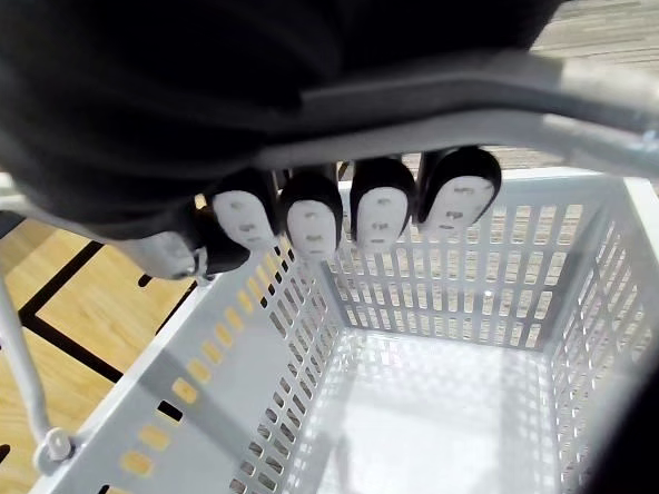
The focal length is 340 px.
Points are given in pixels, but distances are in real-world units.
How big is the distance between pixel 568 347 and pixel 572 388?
0.03 metres

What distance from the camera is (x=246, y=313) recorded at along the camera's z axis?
0.26 m

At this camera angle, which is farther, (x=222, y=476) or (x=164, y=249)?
(x=222, y=476)

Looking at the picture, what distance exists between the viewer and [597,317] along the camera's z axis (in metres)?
0.21

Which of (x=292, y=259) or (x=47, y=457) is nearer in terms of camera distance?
(x=47, y=457)

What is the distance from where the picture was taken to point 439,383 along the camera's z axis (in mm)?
333

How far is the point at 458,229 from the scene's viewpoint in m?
0.10

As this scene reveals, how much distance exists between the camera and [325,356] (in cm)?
36.8

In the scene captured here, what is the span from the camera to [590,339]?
22.4cm

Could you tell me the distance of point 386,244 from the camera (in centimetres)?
9.6

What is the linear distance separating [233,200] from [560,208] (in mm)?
233

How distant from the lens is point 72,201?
0.06 m

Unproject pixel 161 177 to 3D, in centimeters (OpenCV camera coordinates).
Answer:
(-3.1, -1.3, 6.1)

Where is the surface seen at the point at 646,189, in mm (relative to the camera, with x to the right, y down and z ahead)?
(175, -32, 195)

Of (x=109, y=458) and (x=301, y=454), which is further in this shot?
(x=301, y=454)

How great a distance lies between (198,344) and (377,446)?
0.20 m

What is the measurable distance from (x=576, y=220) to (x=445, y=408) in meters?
0.20

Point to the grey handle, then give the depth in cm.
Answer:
(605, 142), 5.9 cm
